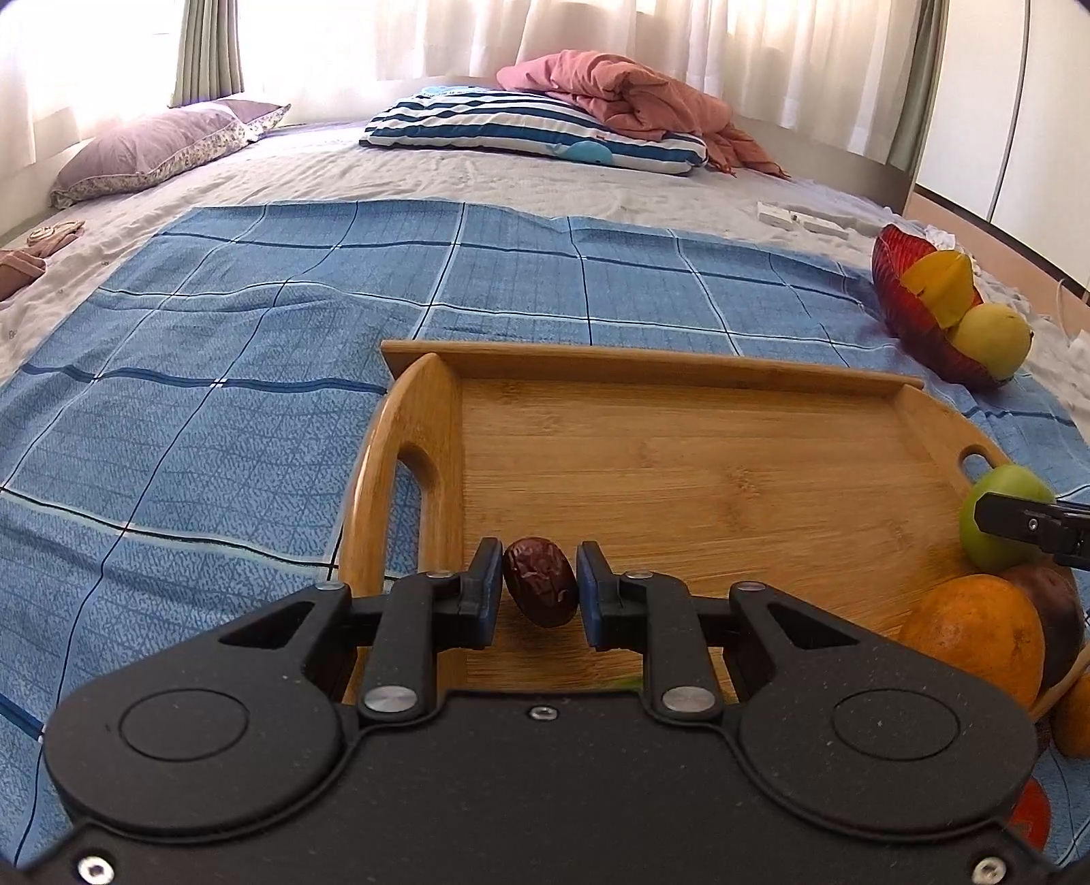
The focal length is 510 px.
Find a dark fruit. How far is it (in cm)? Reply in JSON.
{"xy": [539, 578], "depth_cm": 14.5}
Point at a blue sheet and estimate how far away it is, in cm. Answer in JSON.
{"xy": [183, 431], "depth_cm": 21.2}
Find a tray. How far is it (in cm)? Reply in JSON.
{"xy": [823, 483], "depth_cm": 23.3}
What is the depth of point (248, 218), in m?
0.42
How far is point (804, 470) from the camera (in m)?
0.24
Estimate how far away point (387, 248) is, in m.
0.40
